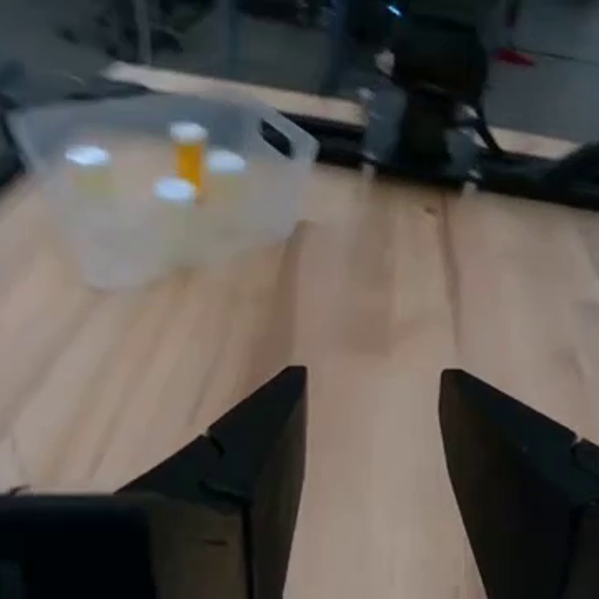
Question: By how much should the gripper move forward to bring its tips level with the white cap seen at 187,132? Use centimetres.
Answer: The white cap seen at 187,132: 35.9 cm.

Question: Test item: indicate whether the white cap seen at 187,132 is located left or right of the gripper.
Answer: Confirmed: left.

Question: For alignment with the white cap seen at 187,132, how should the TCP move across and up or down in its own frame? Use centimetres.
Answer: Move the gripper 13.0 cm to the left and 3.8 cm up.

